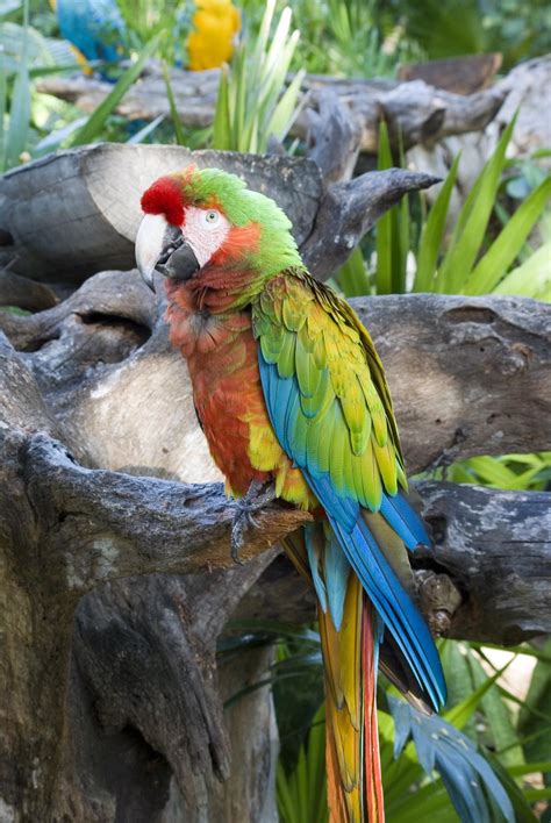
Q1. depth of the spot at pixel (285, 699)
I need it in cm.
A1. 158.7

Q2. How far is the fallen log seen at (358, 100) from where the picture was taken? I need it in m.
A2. 2.365

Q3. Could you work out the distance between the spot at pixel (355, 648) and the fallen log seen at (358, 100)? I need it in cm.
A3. 149.3

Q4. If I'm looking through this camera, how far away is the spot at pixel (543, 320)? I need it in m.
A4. 1.275

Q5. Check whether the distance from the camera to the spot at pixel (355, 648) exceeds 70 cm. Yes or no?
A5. yes

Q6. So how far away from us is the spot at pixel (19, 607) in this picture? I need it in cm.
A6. 101.2

